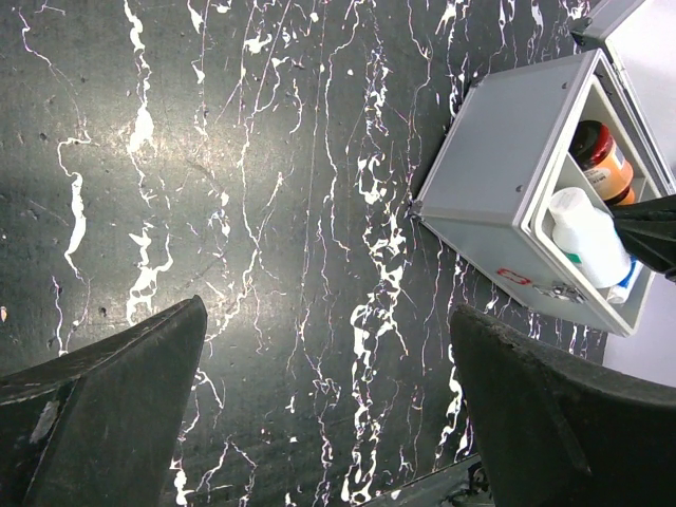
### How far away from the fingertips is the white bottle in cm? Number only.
28.1

